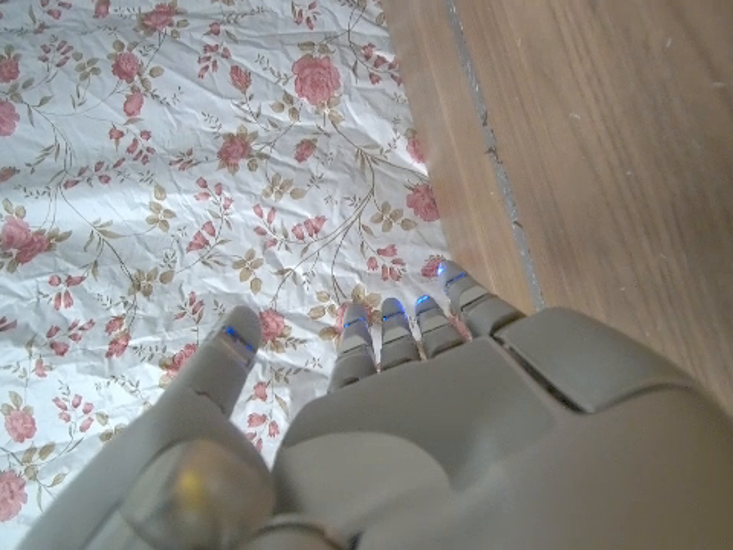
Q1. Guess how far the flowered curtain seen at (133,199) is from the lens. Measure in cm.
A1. 57.4 cm

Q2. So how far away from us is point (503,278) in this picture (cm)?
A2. 32.0 cm

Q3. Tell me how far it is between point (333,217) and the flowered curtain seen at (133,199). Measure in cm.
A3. 32.7 cm

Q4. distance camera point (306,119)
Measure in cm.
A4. 58.7 cm

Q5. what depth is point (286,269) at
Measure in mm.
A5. 528 mm

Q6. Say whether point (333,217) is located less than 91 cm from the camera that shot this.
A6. Yes

